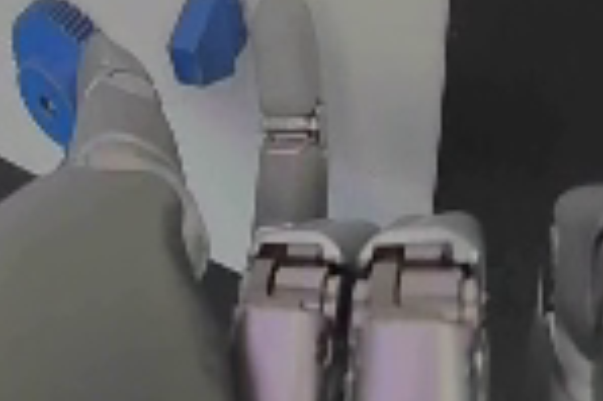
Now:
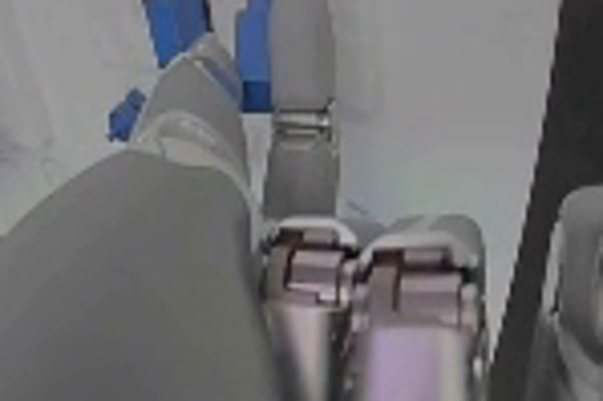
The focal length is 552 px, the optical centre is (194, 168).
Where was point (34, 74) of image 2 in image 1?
out of view
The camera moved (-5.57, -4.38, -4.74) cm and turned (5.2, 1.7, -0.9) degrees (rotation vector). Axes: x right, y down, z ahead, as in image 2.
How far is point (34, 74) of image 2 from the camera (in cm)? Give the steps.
Match in image 1: out of view, so can't triangulate
Depth by eye ≈ 28.2 cm
